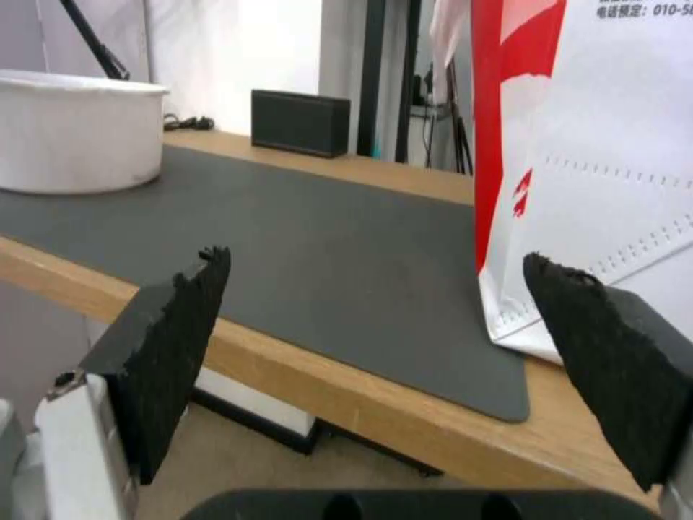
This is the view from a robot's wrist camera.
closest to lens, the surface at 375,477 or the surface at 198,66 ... surface at 198,66
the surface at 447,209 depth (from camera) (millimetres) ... 544
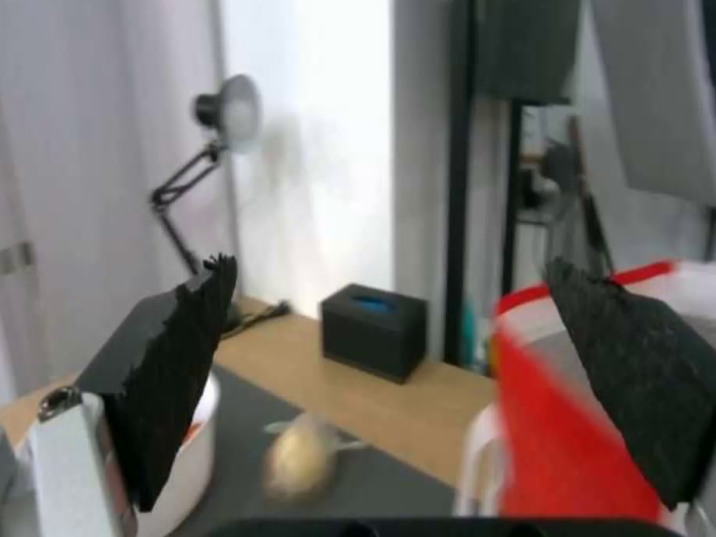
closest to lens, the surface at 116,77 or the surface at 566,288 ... surface at 566,288
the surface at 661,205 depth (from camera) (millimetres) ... 2226
